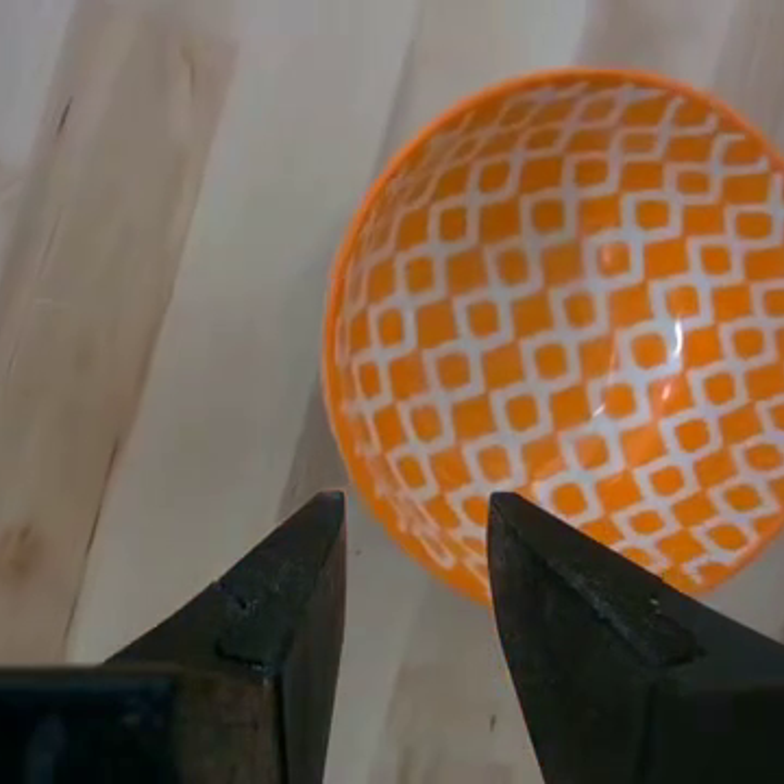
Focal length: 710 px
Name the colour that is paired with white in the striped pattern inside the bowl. Orange, but it's a lattice pattern, not stripes.
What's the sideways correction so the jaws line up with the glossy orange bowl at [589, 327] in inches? right: 2.0
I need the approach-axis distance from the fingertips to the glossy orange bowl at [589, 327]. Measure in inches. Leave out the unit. 3.3
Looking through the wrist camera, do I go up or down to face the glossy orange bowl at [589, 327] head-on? up
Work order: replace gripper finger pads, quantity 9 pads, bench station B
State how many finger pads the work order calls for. 9 pads
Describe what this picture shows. A shiny orange bowl with a white lattice pattern sits on a light wooden surface, with two dark gripper fingers reaching in from the bottom.
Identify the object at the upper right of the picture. A patterned orange and white bowl.
